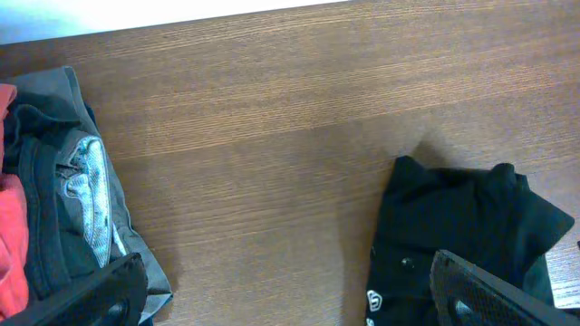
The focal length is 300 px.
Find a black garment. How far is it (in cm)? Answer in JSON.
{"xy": [472, 213], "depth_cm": 32.8}
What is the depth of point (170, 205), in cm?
32.0
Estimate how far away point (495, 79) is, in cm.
37.2
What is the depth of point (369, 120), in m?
0.35
